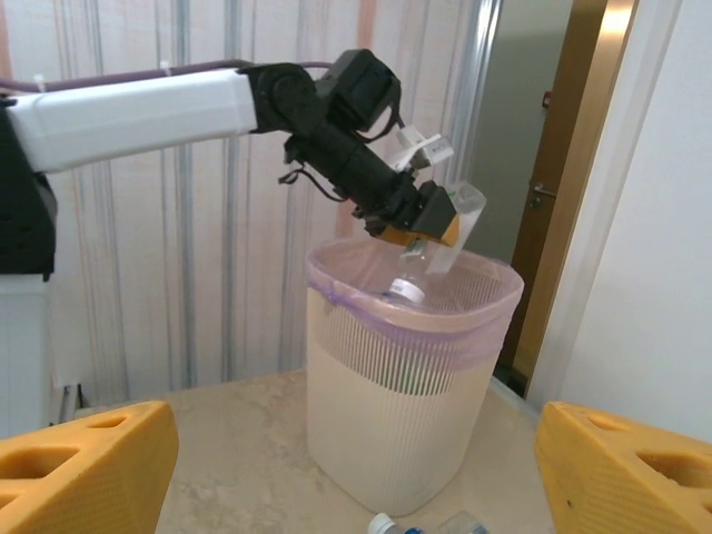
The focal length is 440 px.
From the viewpoint of this photo, the surface at x=57, y=377 is 72 centimetres away.
The surface at x=581, y=154 has a depth from the camera of 77 centimetres.
Measured from the camera, the surface at x=394, y=217 is 46 centimetres away.
From the viewpoint of this photo, the surface at x=127, y=20 is 60 centimetres away.
The real-world distance between the surface at x=127, y=20 and the surface at x=394, y=217 is approximately 48 centimetres.
Measured in 3D, the distance from the surface at x=187, y=149 to the surface at x=57, y=377 is 44 centimetres.
